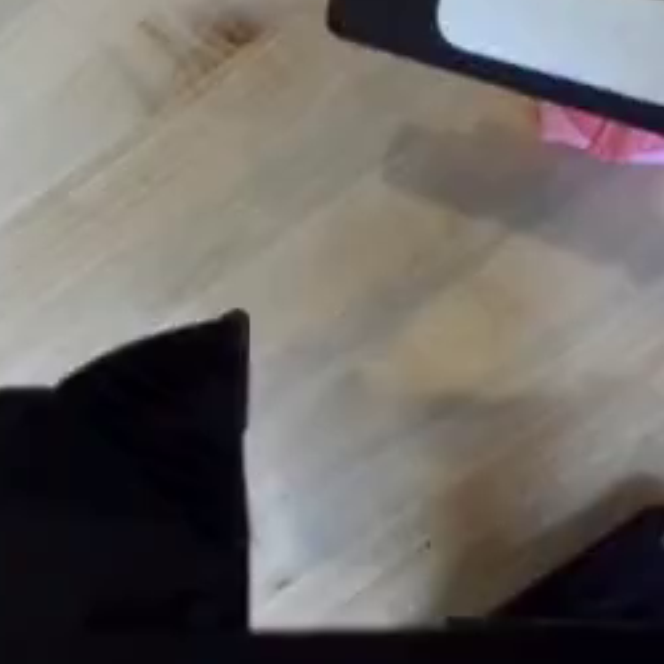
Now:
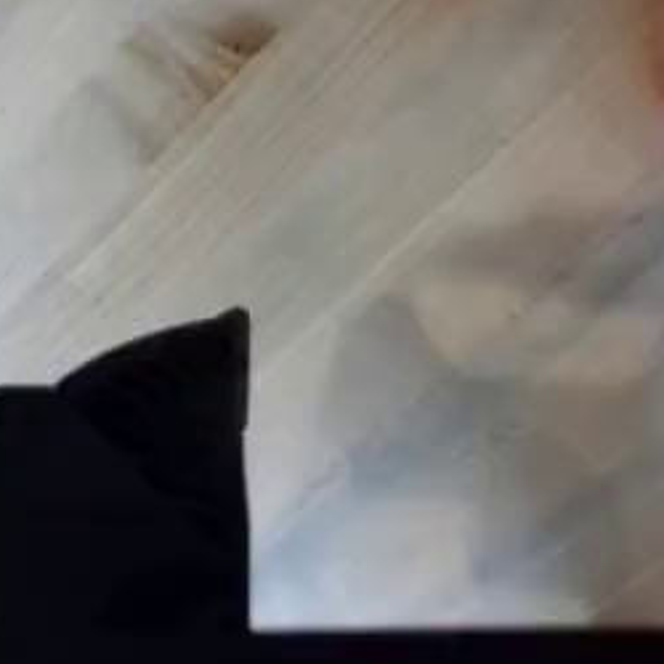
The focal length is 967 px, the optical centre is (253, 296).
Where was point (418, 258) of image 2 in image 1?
[350, 209]
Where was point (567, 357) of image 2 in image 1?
[450, 290]
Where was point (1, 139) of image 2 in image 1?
[27, 81]
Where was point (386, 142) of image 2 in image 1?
[336, 121]
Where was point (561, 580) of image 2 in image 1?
[429, 453]
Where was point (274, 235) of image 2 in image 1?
[243, 180]
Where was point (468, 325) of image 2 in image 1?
[382, 261]
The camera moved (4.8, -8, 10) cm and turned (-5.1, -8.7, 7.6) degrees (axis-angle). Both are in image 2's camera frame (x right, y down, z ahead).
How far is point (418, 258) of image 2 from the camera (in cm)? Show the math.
In image 1: (350, 209)
Lens distortion: small
Without the rotation = (350, 209) rotated by (5.1, 8.7, -7.6) degrees = (485, 95)
Disparity in y = 95 - 258 = -163 px
Pixels from centre = 95 - 296 = -201 px
Depth = (focal length · move down - pixels from centre · move ahead) / disparity = (967 · (-8) - (-201) · 10) / (-163) = (-7736 - (-2010)) / (-163) = -5726 / (-163) = 35.1 cm
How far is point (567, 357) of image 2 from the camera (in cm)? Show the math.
In image 1: (450, 290)
Lens distortion: small
Without the rotation = (450, 290) rotated by (5.1, 8.7, -7.6) degrees = (602, 164)
Disparity in y = 164 - 357 = -193 px
Pixels from centre = 164 - 296 = -132 px
Depth = (focal length · move down - pixels from centre · move ahead) / disparity = (967 · (-8) - (-132) · 10) / (-193) = (-7736 - (-1320)) / (-193) = -6416 / (-193) = 33.2 cm
